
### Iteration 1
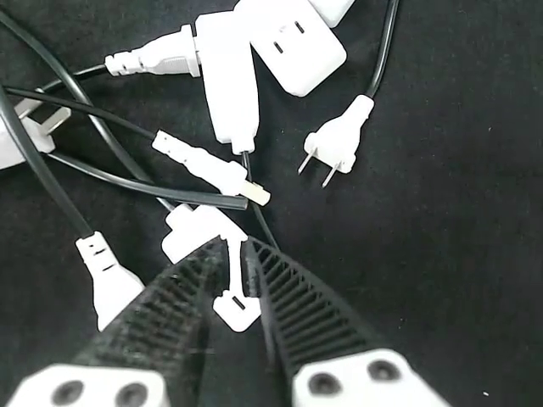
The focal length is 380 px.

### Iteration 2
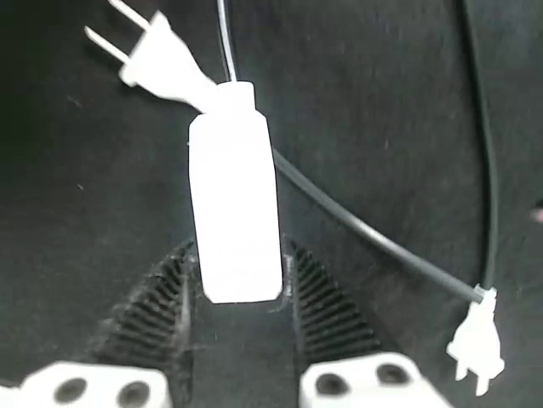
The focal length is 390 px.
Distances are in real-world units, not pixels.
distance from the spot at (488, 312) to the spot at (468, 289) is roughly 0.7 inches
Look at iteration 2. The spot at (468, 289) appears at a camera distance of 7.6 inches.
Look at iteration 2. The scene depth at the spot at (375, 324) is 3.6 inches.
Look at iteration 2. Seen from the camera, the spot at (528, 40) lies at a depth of 5.9 inches.
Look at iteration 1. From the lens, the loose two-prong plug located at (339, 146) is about 6.8 inches away.
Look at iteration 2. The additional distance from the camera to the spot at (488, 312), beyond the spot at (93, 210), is 1.5 inches.
